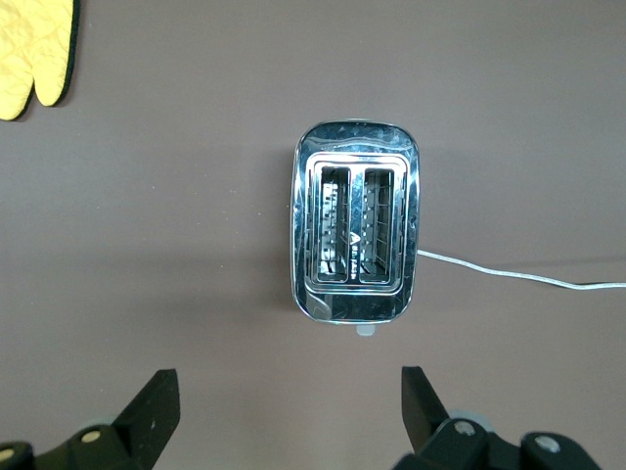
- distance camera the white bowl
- not in this picture
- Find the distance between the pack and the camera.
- no pack in view
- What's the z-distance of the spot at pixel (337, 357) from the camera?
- 25.8 in
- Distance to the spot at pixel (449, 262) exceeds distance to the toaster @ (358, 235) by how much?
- 6.2 in
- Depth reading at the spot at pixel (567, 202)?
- 24.8 in
